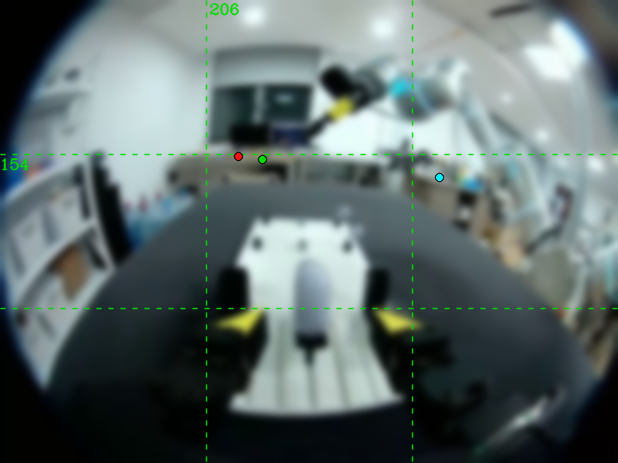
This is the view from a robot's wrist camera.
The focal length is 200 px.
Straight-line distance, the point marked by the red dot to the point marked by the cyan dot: 221 cm.
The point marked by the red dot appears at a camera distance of 201 cm.
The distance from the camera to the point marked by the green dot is 203 cm.
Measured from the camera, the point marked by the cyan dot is 182 cm away.
